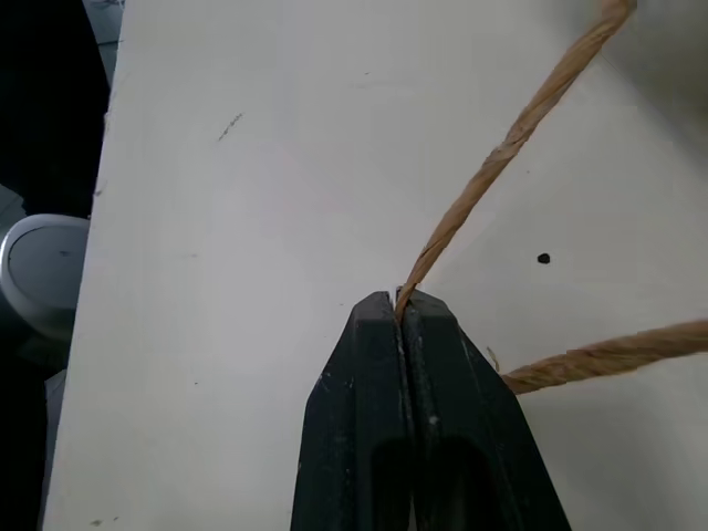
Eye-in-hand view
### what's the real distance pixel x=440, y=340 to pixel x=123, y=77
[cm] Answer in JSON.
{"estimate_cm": 19.1}

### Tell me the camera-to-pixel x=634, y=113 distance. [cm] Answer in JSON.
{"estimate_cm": 13.1}

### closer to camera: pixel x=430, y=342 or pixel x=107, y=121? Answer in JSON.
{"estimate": "pixel x=430, y=342"}

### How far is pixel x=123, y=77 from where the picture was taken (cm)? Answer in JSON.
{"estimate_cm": 19.3}

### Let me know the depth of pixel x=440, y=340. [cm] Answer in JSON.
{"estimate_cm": 7.3}

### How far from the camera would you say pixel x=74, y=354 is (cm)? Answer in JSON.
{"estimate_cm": 13.2}

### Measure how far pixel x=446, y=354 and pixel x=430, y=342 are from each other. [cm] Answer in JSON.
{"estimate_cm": 0.3}

